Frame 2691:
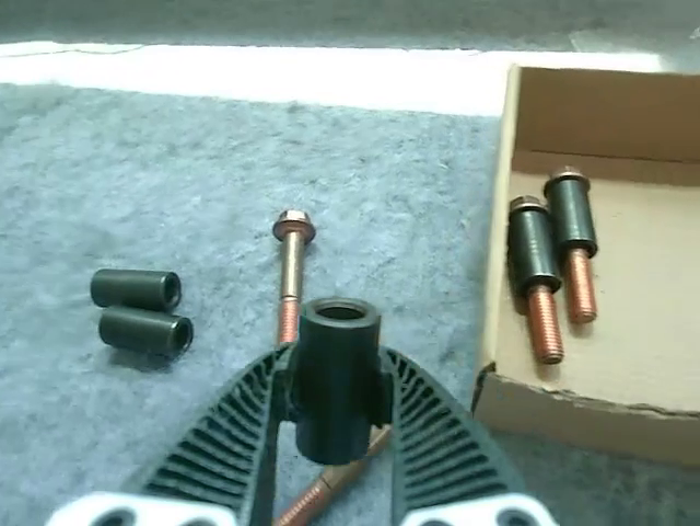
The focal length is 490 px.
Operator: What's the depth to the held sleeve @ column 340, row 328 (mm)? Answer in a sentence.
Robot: Measured from the camera, the held sleeve @ column 340, row 328 is 109 millimeters away.
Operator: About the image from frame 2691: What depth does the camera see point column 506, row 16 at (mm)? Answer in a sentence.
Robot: The range from the camera to point column 506, row 16 is 347 millimeters.
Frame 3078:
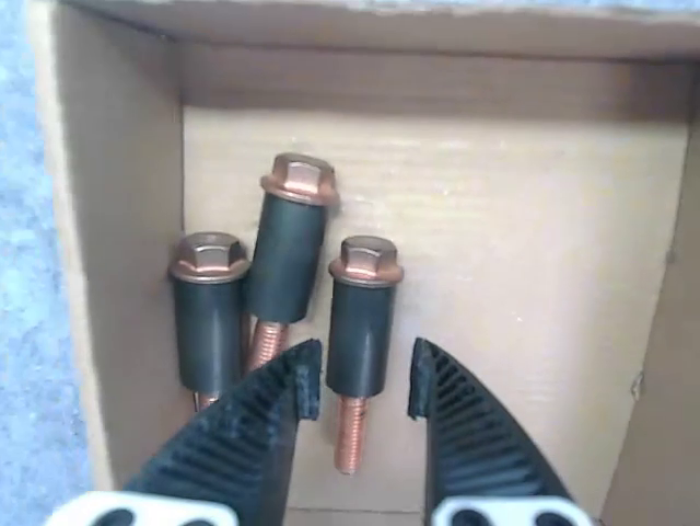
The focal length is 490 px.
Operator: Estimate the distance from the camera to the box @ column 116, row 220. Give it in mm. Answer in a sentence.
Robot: Measured from the camera, the box @ column 116, row 220 is 104 millimeters away.
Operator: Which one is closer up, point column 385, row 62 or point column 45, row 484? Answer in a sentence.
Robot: Of point column 385, row 62 and point column 45, row 484, the shallower in depth is point column 385, row 62.
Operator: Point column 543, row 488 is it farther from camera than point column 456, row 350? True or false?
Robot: false
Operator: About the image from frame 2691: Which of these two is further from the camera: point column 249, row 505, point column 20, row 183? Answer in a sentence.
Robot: Of the two, point column 249, row 505 and point column 20, row 183, the farther is point column 20, row 183.
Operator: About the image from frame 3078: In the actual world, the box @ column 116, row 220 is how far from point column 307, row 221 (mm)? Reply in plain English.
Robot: Straight-line distance, the box @ column 116, row 220 to point column 307, row 221: 44 millimeters.
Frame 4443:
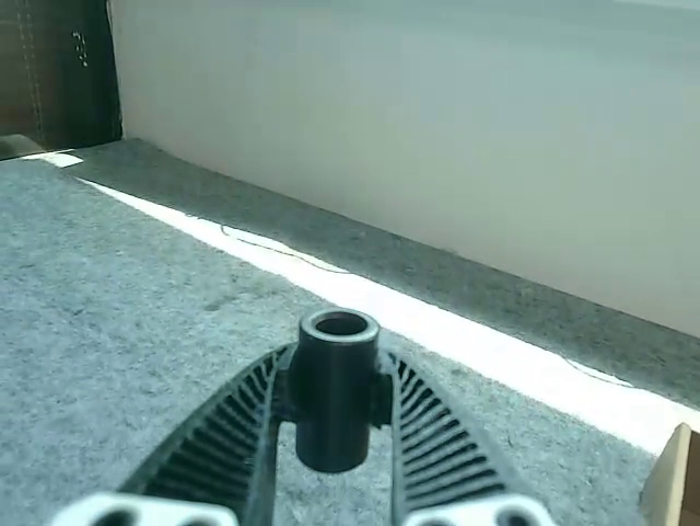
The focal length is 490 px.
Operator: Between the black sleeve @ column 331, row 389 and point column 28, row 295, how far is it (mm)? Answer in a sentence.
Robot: distance from point column 28, row 295 to the black sleeve @ column 331, row 389 is roughly 365 millimeters
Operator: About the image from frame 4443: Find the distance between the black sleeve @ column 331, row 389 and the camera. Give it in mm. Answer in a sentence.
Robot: The black sleeve @ column 331, row 389 sits 110 millimeters from the camera.
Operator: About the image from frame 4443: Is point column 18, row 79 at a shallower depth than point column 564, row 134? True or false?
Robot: false
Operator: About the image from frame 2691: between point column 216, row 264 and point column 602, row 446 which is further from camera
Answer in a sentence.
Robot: Comparing how far point column 216, row 264 and point column 602, row 446 are from the camera, the farther is point column 216, row 264.
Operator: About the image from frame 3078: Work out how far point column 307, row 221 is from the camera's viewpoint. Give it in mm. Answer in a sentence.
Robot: Along the camera's viewing axis, point column 307, row 221 is 127 millimeters out.
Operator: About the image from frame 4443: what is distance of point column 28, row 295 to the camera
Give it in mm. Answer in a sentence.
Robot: The range from the camera to point column 28, row 295 is 378 millimeters.
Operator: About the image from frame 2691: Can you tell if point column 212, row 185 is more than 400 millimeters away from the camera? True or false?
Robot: false
